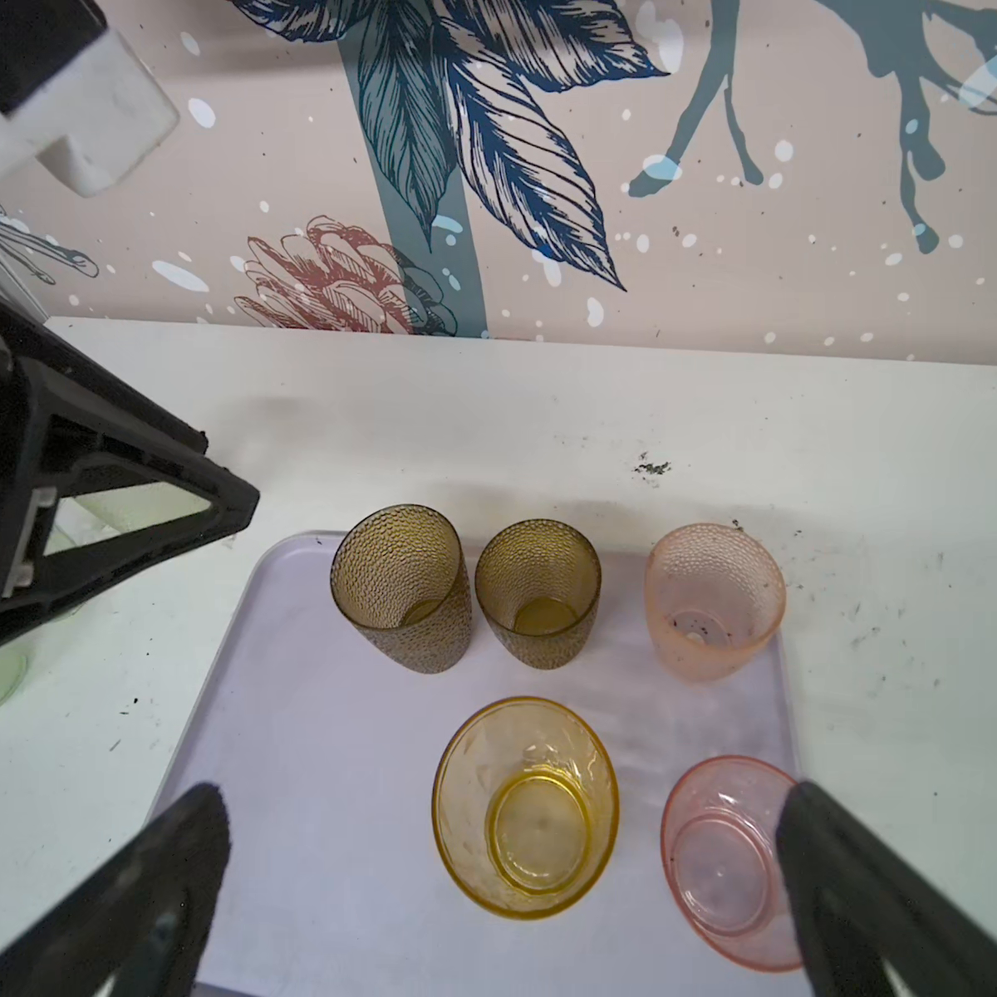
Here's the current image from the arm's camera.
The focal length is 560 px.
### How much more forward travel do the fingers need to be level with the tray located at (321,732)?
20.2 centimeters

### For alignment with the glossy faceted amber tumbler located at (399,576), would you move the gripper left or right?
Left

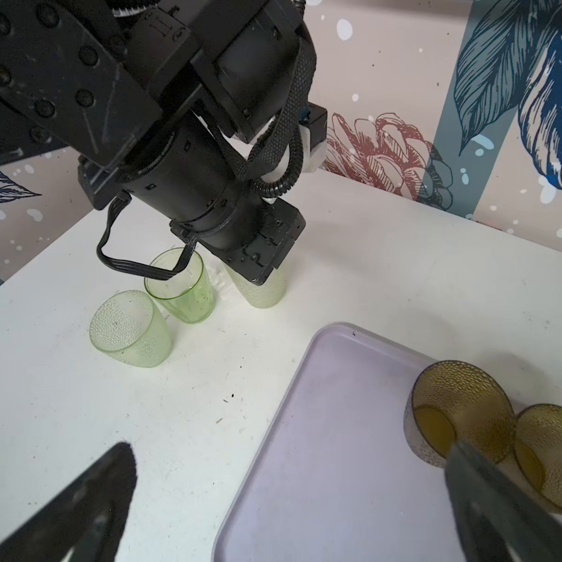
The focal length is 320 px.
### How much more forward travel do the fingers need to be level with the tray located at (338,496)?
12.3 centimeters

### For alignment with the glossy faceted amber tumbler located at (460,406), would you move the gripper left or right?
Right

